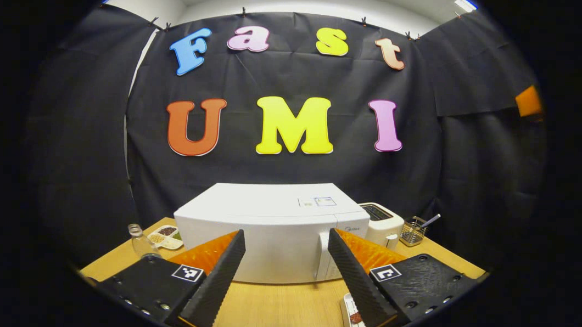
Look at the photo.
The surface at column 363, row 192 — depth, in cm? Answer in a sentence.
From the viewpoint of this photo, the surface at column 363, row 192 is 81.4cm away.
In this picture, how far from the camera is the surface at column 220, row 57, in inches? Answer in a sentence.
The depth of the surface at column 220, row 57 is 27.1in.
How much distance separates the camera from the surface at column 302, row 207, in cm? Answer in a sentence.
In this image, the depth of the surface at column 302, row 207 is roughly 35.4cm.
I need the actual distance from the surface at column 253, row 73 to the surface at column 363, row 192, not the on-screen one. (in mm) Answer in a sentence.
The direct distance between the surface at column 253, row 73 and the surface at column 363, row 192 works out to 858mm.
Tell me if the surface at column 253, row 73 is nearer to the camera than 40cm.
no
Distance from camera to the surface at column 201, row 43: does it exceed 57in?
no
